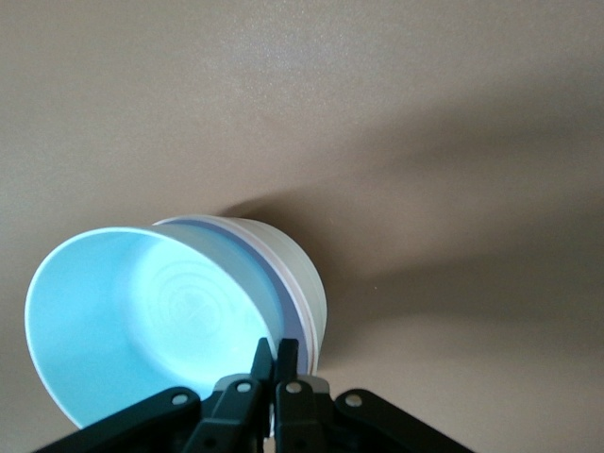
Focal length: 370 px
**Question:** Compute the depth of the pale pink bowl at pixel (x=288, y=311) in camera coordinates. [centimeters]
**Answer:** 16.2 cm

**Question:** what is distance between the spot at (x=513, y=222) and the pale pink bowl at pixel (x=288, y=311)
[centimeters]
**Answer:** 12.0 cm

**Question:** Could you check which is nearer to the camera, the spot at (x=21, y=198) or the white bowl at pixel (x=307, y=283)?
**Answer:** The white bowl at pixel (x=307, y=283)

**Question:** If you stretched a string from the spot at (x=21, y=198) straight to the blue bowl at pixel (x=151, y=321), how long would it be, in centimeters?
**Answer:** 15.6 cm

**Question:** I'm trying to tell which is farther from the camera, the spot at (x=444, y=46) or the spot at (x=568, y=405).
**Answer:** The spot at (x=568, y=405)

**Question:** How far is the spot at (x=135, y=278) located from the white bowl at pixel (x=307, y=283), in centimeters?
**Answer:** 9.0 cm

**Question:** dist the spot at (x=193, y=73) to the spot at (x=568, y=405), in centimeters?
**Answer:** 27.8 cm

